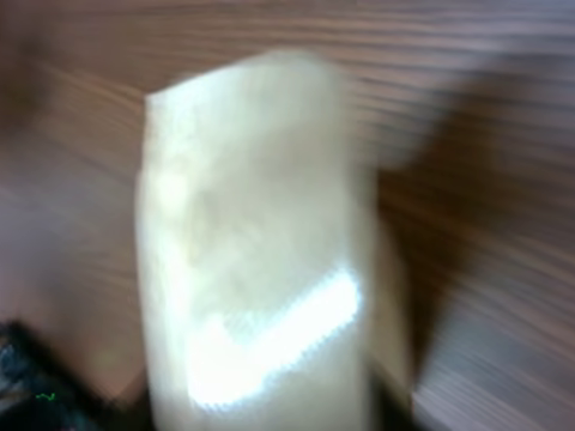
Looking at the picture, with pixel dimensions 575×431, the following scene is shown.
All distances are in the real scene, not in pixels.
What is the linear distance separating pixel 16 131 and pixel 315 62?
366 millimetres

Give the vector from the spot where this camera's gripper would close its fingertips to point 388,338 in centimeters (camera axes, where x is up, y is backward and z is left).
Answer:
(-4.0, -14.3, -6.4)

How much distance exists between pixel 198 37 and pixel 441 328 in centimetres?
23.6

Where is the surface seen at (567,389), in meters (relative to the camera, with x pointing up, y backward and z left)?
(-0.086, -0.193, -0.137)

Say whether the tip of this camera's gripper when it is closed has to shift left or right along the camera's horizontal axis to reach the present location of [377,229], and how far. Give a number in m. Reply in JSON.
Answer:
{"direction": "right", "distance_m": 0.055}

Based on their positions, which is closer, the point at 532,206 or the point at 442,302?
the point at 532,206

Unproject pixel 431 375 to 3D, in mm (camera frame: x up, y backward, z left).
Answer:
(-94, -229, -84)

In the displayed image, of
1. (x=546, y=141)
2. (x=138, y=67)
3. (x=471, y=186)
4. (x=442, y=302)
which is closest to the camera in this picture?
(x=546, y=141)

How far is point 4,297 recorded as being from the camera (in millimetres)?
543

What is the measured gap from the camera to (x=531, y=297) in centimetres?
19.2

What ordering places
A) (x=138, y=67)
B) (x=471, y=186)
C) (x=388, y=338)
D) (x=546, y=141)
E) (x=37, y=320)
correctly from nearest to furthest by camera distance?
1. (x=546, y=141)
2. (x=471, y=186)
3. (x=388, y=338)
4. (x=138, y=67)
5. (x=37, y=320)

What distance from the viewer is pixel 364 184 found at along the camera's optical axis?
0.222 metres

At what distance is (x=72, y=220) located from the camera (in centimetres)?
39.5

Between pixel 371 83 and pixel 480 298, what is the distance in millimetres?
126

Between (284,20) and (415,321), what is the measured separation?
18.9cm

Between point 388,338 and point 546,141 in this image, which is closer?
point 546,141

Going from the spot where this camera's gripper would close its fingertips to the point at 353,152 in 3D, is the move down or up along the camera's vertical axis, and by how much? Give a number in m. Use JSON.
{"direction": "up", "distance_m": 0.070}

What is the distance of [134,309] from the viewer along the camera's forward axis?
0.374 meters

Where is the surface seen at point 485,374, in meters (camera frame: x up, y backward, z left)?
(-0.086, -0.212, -0.107)

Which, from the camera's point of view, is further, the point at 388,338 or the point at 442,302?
the point at 388,338

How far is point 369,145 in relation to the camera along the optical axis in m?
0.215

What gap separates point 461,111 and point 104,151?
11.37 inches

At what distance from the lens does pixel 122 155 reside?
0.327 metres

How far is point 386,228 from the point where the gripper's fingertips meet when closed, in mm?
142

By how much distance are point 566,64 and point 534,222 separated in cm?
6.9

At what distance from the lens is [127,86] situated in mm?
303

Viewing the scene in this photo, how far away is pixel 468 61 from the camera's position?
18.1 cm
